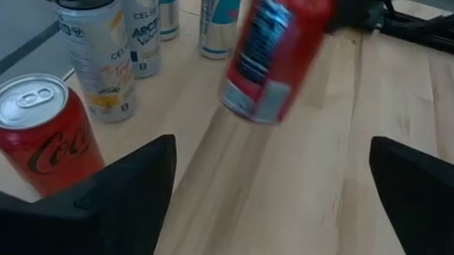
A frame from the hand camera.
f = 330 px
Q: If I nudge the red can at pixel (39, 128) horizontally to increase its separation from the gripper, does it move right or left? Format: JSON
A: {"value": "left"}
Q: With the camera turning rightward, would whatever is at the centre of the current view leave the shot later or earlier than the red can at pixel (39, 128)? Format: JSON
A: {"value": "later"}
